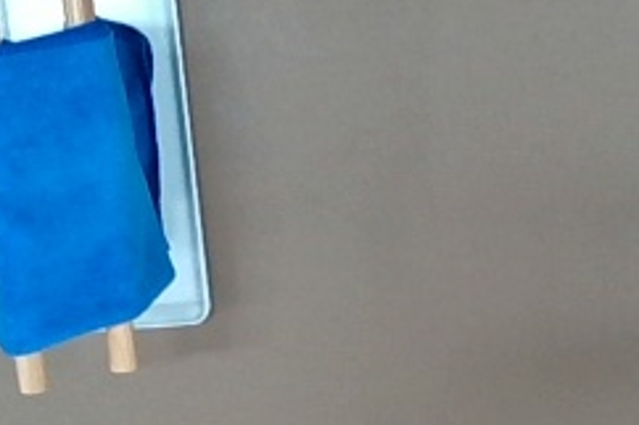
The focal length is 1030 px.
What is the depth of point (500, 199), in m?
0.62
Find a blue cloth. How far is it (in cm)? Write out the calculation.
Position in the image: (59, 106)
Endpoints: (52, 34), (82, 333)
Size in the image = √((82 − 52)² + (333 − 34)²) = 301 px
Real size ≈ 14.8 cm
Depth = focal length × real size / size in the image = 1030 × 14.8 / 301 = 50.6 cm
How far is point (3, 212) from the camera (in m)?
0.50
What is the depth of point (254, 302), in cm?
64.2
